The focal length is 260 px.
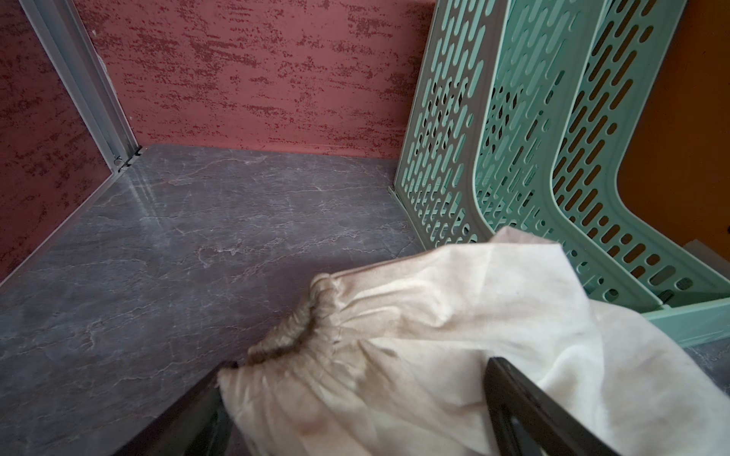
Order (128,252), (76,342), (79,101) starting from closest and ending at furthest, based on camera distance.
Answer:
(76,342)
(128,252)
(79,101)

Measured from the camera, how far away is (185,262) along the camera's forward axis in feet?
0.787

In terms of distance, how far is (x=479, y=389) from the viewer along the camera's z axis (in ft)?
0.302

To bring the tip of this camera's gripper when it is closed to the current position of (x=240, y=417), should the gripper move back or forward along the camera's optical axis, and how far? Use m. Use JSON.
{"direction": "back", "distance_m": 0.017}

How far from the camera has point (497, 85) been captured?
278 mm

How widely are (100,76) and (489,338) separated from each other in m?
0.502

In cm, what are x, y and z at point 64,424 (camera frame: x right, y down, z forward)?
(-17.5, 10.9, 15.0)

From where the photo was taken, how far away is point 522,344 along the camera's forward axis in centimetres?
10.3

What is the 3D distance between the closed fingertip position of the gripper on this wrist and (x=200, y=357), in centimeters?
15.2

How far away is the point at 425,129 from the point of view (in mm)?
276

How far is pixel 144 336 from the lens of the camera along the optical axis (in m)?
0.190

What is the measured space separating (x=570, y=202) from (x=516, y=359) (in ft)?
0.888

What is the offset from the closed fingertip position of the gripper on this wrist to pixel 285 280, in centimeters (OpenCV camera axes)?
(-7.2, -0.3, 14.5)

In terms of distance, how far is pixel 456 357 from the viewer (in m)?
0.096

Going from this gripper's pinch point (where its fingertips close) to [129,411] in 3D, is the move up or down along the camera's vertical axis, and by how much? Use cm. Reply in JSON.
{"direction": "down", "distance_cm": 5.7}

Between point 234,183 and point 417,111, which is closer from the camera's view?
point 417,111

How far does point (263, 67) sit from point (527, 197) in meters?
0.368

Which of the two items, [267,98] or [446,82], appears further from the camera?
[267,98]

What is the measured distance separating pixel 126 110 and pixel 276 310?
38.1 cm

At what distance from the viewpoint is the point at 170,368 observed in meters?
0.178

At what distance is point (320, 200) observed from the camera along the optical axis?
0.333 meters

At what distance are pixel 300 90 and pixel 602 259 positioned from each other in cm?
39.6

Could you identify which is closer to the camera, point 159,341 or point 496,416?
point 496,416

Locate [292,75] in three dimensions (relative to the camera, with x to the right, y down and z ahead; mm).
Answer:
(-101, -205, 370)

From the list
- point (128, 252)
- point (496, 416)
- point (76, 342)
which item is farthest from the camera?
point (128, 252)

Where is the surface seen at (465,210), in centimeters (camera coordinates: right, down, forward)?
(8.7, -1.3, 21.7)

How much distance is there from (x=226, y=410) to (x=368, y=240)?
0.703 feet
